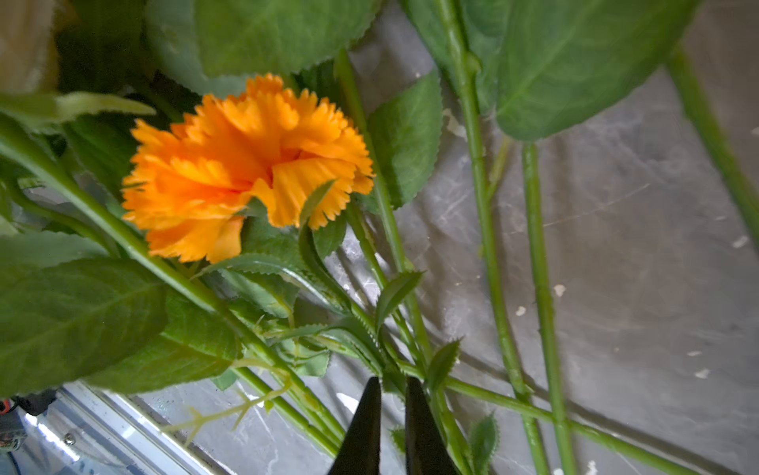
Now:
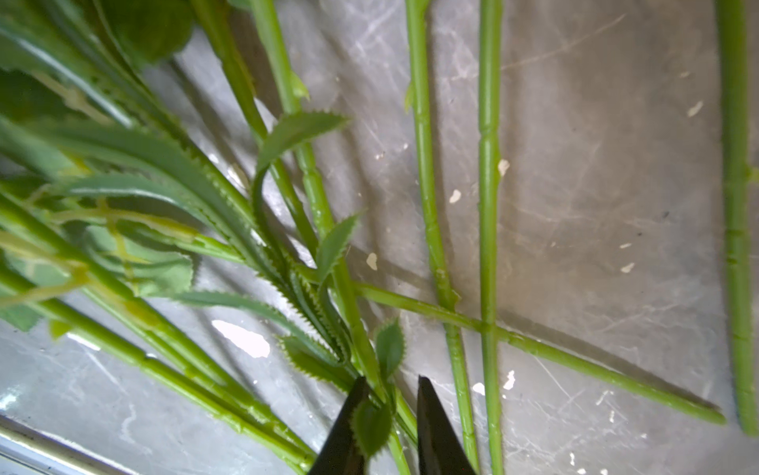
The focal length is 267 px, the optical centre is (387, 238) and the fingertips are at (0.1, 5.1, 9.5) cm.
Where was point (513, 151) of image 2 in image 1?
[568, 278]
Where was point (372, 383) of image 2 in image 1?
[459, 461]
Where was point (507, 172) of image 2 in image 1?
[564, 293]
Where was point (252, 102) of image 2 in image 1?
[373, 255]
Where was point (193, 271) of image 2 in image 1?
[328, 359]
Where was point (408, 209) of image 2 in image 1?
[483, 320]
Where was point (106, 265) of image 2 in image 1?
[285, 359]
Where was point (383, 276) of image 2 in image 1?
[464, 367]
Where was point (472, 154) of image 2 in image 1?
[531, 281]
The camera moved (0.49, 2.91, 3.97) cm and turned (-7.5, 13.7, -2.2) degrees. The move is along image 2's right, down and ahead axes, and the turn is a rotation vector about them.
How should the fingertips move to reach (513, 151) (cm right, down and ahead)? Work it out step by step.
Match in image 1: (568, 278)
Lens distortion: small, but non-square pixels can throw off triangulation
Depth by eye ≈ 8.8 cm
Right of the camera ≈ 4.2 cm
Down from the camera ≈ -2.7 cm
Offset = (right, down, depth) - fingertips = (4.2, -2.7, 8.8) - (0.1, 5.1, 9.5) = (4.1, -7.8, -0.7) cm
If I closed now, would that point be between the fingertips? no
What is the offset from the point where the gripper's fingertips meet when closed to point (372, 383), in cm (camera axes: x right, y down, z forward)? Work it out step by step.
Match in image 1: (459, 461)
Lens distortion: small, but non-square pixels can throw off triangulation
Depth by eye ≈ 10.5 cm
Right of the camera ≈ -0.6 cm
Down from the camera ≈ 5.3 cm
Offset = (right, down, depth) - fingertips = (-0.6, 5.3, 10.5) - (0.1, 5.1, 9.5) = (-0.7, 0.2, 1.0) cm
If I closed now, would that point be between the fingertips? maybe
